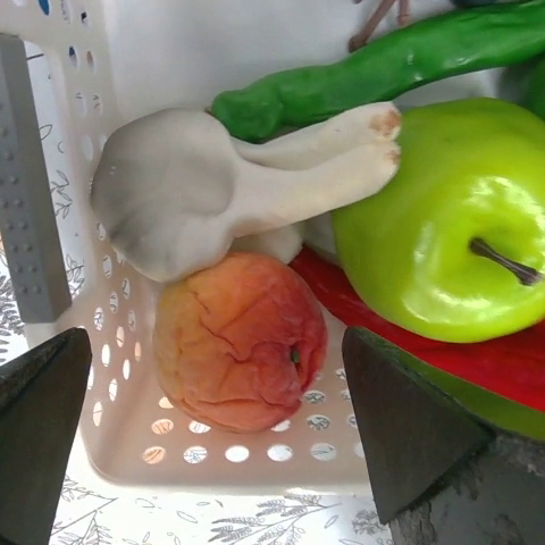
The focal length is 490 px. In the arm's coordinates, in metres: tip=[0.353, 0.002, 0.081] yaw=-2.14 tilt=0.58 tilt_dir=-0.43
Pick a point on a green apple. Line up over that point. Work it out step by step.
Green apple: pixel (466, 244)
Spot straight below the gripper: (216, 336)
Error right in the picture ≈ 0.073 m
Error up in the picture ≈ 0.028 m
Picture right, in the arm's axes = (cos(yaw), sin(yaw)) = (cos(-2.14), sin(-2.14)) = (-0.539, -0.842)
Picture up, in the arm's axes = (-sin(yaw), cos(yaw)) = (0.842, -0.539)
Move = error right × picture right + error up × picture up = 0.073 × (-0.539, -0.842) + 0.028 × (0.842, -0.539) = (-0.016, -0.077) m
Target = tip + move = (0.353, 0.002) + (-0.016, -0.077) = (0.337, -0.075) m
Length of the move = √((-0.016)² + (-0.077)²) = 0.079 m
Already lined up (within 0.02 m)? 0.079 ≥ 0.02, so no
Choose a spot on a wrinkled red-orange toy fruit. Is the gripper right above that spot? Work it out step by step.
Wrinkled red-orange toy fruit: pixel (242, 328)
Spot straight below the gripper: (216, 336)
Error right in the picture ≈ 0.008 m
Error up in the picture ≈ 0.002 m
Picture right, in the arm's axes = (cos(yaw), sin(yaw)) = (cos(-2.14), sin(-2.14)) = (-0.539, -0.842)
Picture up, in the arm's axes = (-sin(yaw), cos(yaw)) = (0.842, -0.539)
Move = error right × picture right + error up × picture up = 0.008 × (-0.539, -0.842) + 0.002 × (0.842, -0.539) = (-0.003, -0.008) m
Target = tip + move = (0.353, 0.002) + (-0.003, -0.008) = (0.350, -0.006) m
Length of the move = √((-0.003)² + (-0.008)²) = 0.009 m
Lined up (within 0.02 m)? 0.009 < 0.02, so yes
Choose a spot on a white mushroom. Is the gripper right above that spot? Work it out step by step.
White mushroom: pixel (194, 190)
Spot straight below the gripper: (216, 336)
Error right in the picture ≈ -0.009 m
Error up in the picture ≈ 0.040 m
Picture right, in the arm's axes = (cos(yaw), sin(yaw)) = (cos(-2.14), sin(-2.14)) = (-0.539, -0.842)
Picture up, in the arm's axes = (-sin(yaw), cos(yaw)) = (0.842, -0.539)
Move = error right × picture right + error up × picture up = -0.009 × (-0.539, -0.842) + 0.040 × (0.842, -0.539) = (0.039, -0.014) m
Target = tip + move = (0.353, 0.002) + (0.039, -0.014) = (0.392, -0.012) m
Length of the move = √(0.039² + (-0.014)²) = 0.041 m
Lined up (within 0.02 m)? 0.041 ≥ 0.02, so no
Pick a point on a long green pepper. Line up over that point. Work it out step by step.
Long green pepper: pixel (469, 40)
Spot straight below the gripper: (216, 336)
Error right in the picture ≈ 0.083 m
Error up in the picture ≈ 0.089 m
Picture right, in the arm's axes = (cos(yaw), sin(yaw)) = (cos(-2.14), sin(-2.14)) = (-0.539, -0.842)
Picture up, in the arm's axes = (-sin(yaw), cos(yaw)) = (0.842, -0.539)
Move = error right × picture right + error up × picture up = 0.083 × (-0.539, -0.842) + 0.089 × (0.842, -0.539) = (0.030, -0.118) m
Target = tip + move = (0.353, 0.002) + (0.030, -0.118) = (0.383, -0.116) m
Length of the move = √(0.030² + (-0.118)²) = 0.122 m
Already lined up (within 0.02 m)? 0.122 ≥ 0.02, so no
